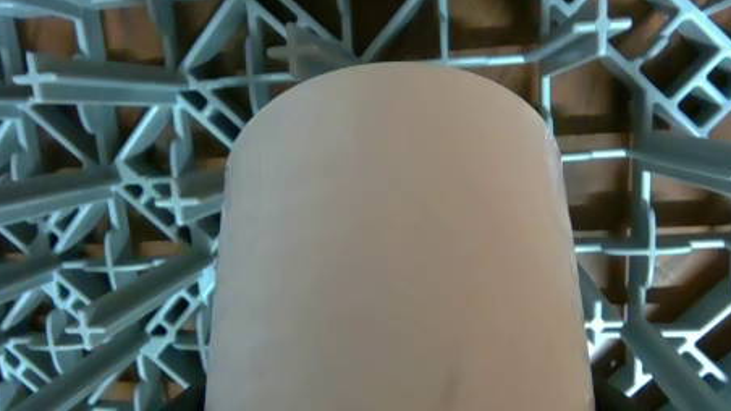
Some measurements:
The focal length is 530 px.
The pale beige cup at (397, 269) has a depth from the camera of seven centimetres.
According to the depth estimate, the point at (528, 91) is twenty-one centimetres from the camera.
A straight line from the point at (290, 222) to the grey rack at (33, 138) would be twenty-one centimetres long.
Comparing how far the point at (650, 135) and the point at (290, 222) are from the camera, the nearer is the point at (290, 222).
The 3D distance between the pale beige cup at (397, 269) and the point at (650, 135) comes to sixteen centimetres.
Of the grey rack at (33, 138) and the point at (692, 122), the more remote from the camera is the grey rack at (33, 138).
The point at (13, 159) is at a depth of twenty-four centimetres.
